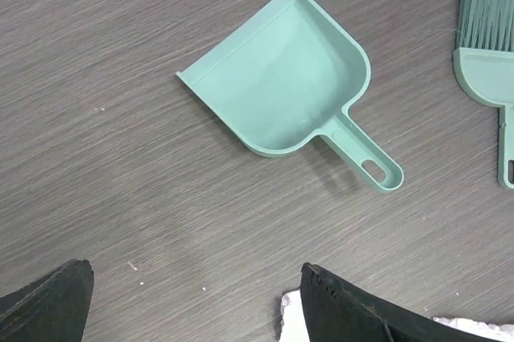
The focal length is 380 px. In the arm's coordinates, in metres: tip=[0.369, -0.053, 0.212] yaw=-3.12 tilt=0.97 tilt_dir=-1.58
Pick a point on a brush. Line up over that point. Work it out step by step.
Brush: at (484, 57)
Going straight down, the gripper lands at: (190, 262)
Error right in the picture ≈ 0.284 m
Error up in the picture ≈ 0.195 m
Picture right, in the arm's axes = (cos(yaw), sin(yaw)) = (cos(-3.12), sin(-3.12)) = (-1.000, -0.022)
Picture up, in the arm's axes = (-sin(yaw), cos(yaw)) = (0.022, -1.000)
Move = error right * picture right + error up * picture up = 0.284 * (-1.000, -0.022) + 0.195 * (0.022, -1.000) = (-0.280, -0.201) m
Goal = tip + move = (0.369, -0.053) + (-0.280, -0.201) = (0.089, -0.254) m
Distance to move = sqrt((-0.280)^2 + (-0.201)^2) = 0.345 m
Lined up before moving (within 0.02 m)? 0.345 >= 0.02, so no
